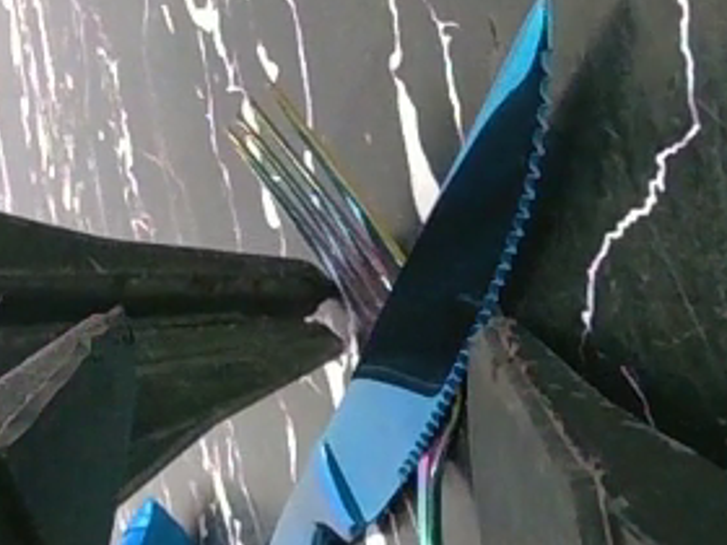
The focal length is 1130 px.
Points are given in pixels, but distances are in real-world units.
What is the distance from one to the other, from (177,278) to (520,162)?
0.250ft

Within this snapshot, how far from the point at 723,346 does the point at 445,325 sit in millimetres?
52

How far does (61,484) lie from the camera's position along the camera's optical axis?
0.365 feet

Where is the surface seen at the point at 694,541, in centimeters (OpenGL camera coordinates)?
(2.2, -1.8, -7.5)

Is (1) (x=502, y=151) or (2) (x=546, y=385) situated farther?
(1) (x=502, y=151)

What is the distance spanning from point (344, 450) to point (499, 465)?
0.250ft

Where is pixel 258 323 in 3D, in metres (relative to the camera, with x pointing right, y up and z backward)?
(-0.018, -0.008, -0.194)

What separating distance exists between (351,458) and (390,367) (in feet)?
0.088

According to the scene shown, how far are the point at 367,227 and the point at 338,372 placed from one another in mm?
36

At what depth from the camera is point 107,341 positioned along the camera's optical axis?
0.134 metres

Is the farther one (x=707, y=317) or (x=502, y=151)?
(x=502, y=151)

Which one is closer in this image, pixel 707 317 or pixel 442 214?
pixel 707 317

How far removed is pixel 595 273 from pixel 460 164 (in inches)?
0.92

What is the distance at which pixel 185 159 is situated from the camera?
0.281 m

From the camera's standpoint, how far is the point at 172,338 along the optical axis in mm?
185

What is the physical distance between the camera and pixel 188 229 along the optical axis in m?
0.292

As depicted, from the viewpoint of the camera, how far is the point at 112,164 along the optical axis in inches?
14.27

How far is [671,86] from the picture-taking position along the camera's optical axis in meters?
0.114

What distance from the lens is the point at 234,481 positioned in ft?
0.942

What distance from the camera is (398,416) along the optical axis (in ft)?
0.580

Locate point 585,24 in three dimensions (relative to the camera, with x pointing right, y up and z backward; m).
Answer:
(0.025, 0.028, -0.125)
